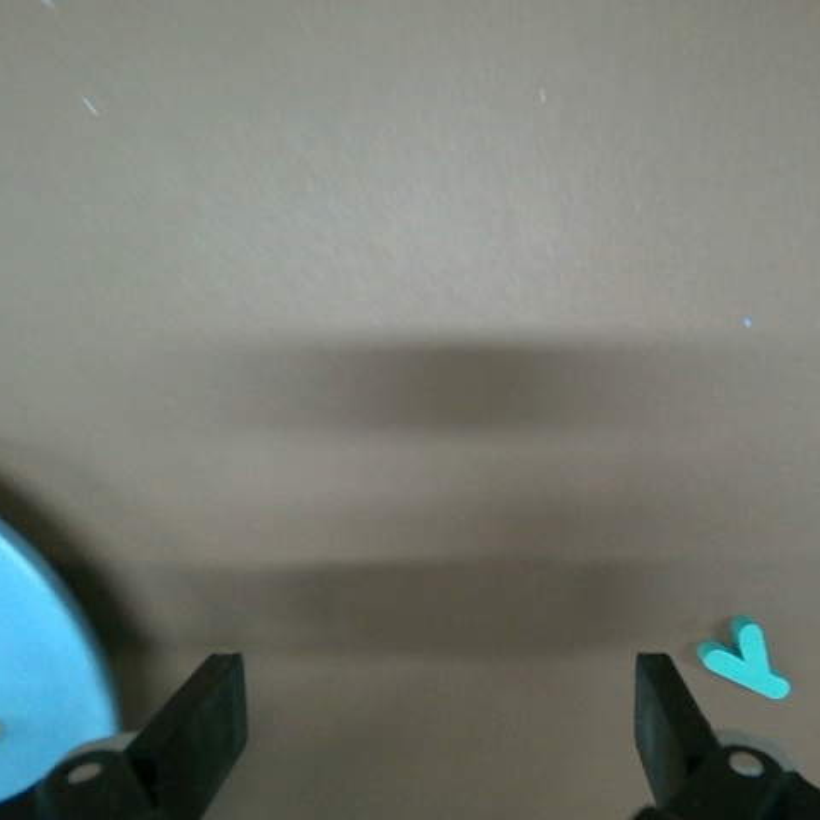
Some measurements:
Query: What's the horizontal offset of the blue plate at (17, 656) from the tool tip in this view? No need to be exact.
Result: Left 147mm
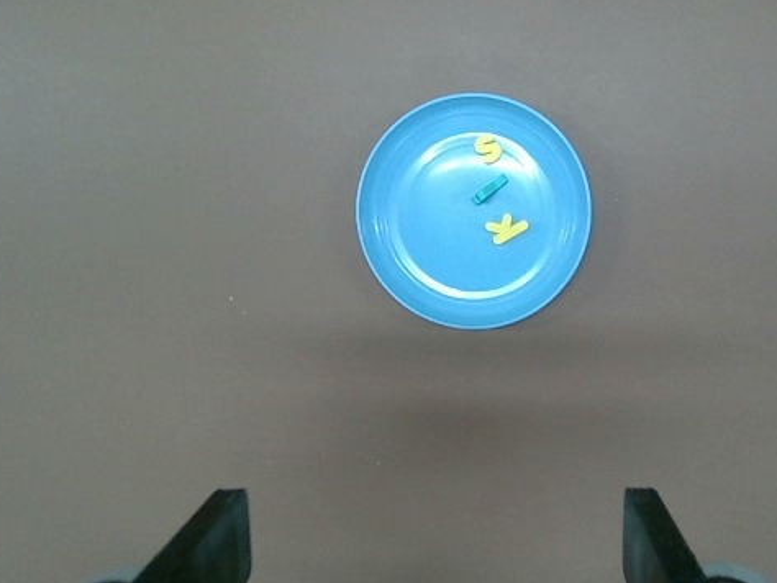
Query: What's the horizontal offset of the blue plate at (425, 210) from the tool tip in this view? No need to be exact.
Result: Left 37mm
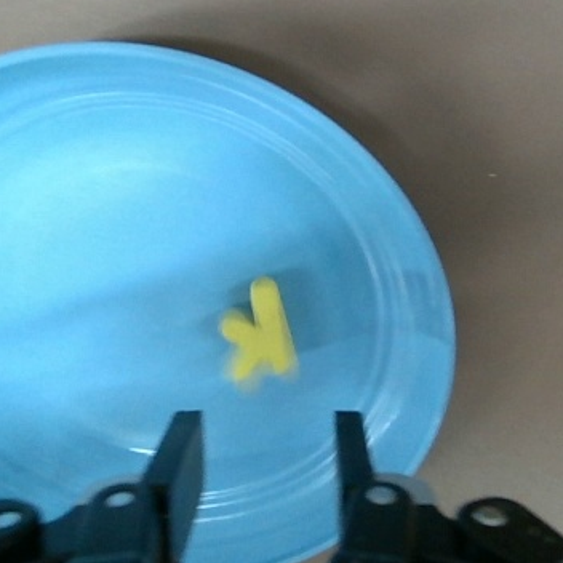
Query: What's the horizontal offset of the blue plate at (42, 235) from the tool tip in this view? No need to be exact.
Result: Left 74mm
